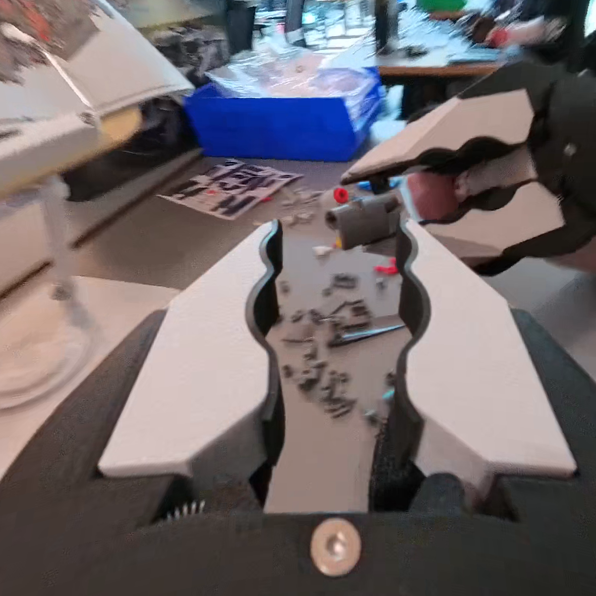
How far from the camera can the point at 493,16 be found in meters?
1.671

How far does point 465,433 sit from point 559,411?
0.018 meters

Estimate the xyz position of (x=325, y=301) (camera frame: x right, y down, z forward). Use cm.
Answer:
(3.0, 0.2, 37.5)

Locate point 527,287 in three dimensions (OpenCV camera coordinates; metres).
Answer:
(0.216, -0.011, 0.356)

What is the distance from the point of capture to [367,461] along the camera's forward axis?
26.0cm

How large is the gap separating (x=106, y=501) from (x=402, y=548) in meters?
0.041

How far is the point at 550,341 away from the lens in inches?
3.13

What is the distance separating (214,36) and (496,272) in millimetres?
731

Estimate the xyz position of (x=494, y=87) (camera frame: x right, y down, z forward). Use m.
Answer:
(0.092, -0.097, 0.171)

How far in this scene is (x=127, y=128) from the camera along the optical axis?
0.339 m

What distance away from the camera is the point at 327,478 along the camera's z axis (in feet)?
0.838

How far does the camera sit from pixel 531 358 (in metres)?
0.077

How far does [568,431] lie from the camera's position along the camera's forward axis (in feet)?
0.210

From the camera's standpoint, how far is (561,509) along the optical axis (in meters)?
0.055

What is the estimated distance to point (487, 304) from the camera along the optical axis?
9.0cm

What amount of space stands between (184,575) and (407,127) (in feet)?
0.553
